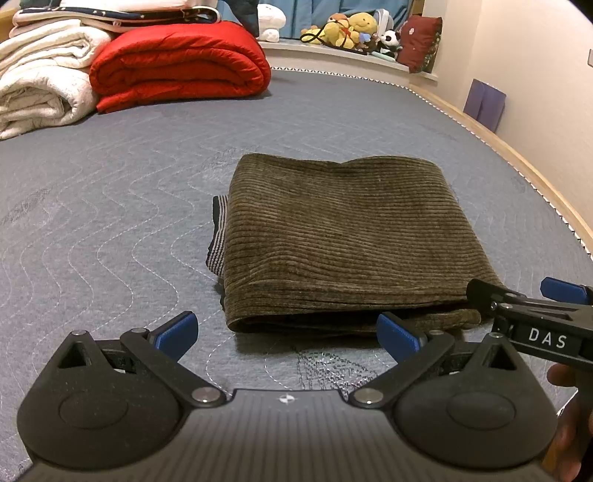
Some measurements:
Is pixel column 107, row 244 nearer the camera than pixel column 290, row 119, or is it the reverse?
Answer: Pixel column 107, row 244
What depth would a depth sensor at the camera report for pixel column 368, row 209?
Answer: 0.330 metres
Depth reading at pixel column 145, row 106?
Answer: 0.713 metres
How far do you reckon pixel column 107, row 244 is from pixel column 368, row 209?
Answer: 0.348 metres
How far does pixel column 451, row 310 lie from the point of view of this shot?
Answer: 0.237 metres
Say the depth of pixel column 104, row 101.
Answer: 0.660 metres
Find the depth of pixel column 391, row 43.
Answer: 1.211 metres
